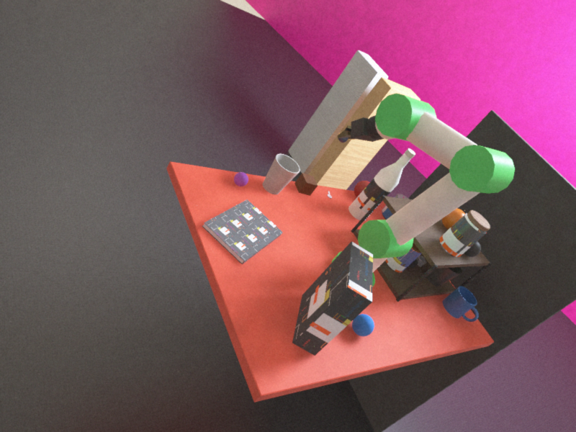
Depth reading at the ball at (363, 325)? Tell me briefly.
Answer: Around 1.16 m.
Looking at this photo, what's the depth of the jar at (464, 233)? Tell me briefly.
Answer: Estimated at 1.37 m.
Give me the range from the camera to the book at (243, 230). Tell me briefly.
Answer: Roughly 1.22 m.
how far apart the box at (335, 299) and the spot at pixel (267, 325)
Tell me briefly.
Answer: Around 0.19 m.
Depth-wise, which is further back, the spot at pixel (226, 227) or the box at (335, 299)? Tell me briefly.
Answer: The farther one is the spot at pixel (226, 227).
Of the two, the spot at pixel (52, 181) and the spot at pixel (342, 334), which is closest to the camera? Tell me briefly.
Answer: the spot at pixel (342, 334)
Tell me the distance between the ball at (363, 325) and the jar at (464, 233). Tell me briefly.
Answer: Roughly 0.46 m in a straight line.
